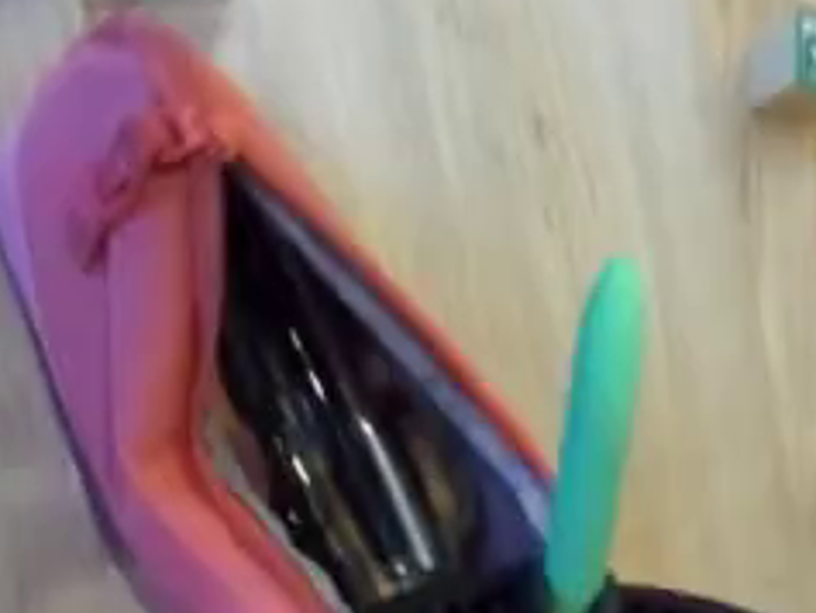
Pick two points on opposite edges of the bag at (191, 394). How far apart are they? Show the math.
Real size ~ 9.2 cm
Edge pixels: (87, 483), (361, 253)
Apparent size = sqrt((361 - 87)**2 + (483 - 253)**2) = 358 px
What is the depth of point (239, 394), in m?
0.356
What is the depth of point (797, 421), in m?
0.490
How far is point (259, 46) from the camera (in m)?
0.398
